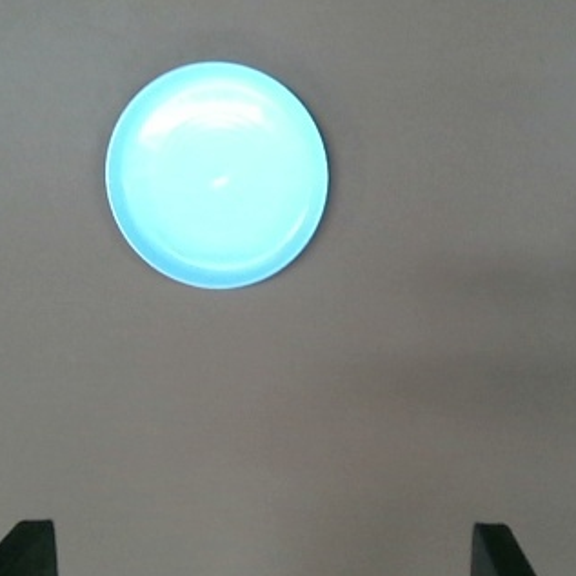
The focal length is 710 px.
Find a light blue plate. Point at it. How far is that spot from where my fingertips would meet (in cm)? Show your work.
Where the fingertips would meet: at (263, 563), depth ≈ 16.4 cm
Light blue plate: at (215, 171), depth ≈ 59.7 cm
Ahead = object depth - fingertip depth = 59.7 - 16.4 = 43.3 cm
Right of the fingertips ≈ -6.8 cm
Down from the fingertips ≈ -16.8 cm
Total distance = √(ahead² + right² + down²) = √(43.3² + (-6.8)² + (-16.8)²) = 46.9 cm
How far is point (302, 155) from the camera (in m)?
0.588
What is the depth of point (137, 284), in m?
0.622
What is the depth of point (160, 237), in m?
0.608
